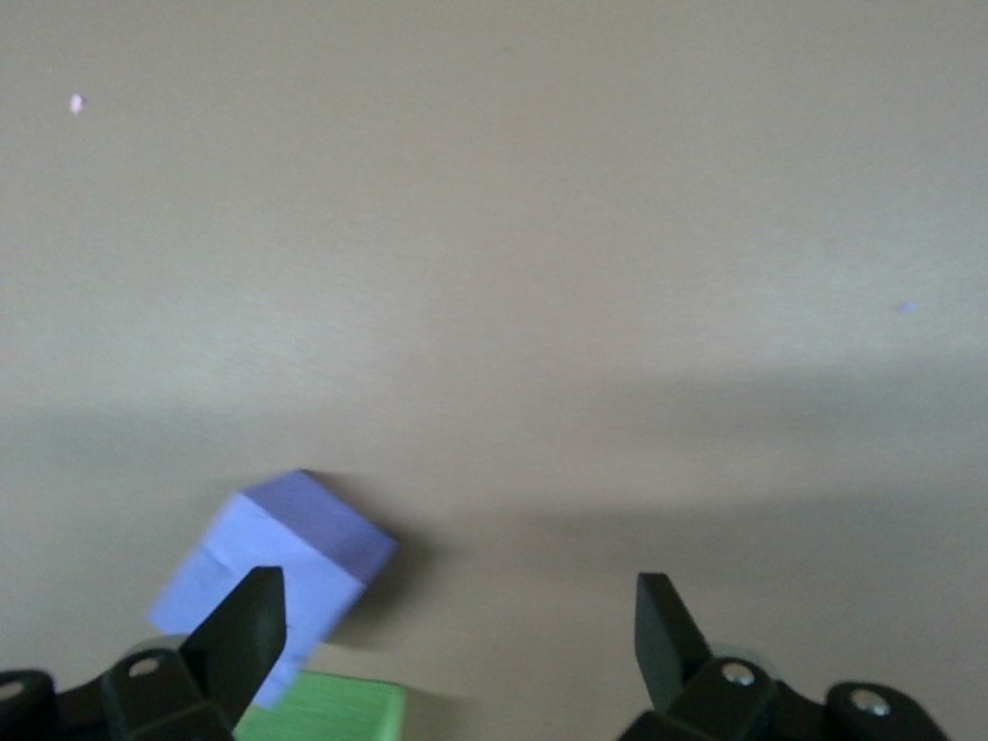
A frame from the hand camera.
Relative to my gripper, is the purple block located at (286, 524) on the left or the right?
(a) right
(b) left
(b) left
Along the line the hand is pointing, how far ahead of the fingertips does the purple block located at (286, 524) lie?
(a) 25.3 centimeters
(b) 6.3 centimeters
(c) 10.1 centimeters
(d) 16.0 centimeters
(b) 6.3 centimeters
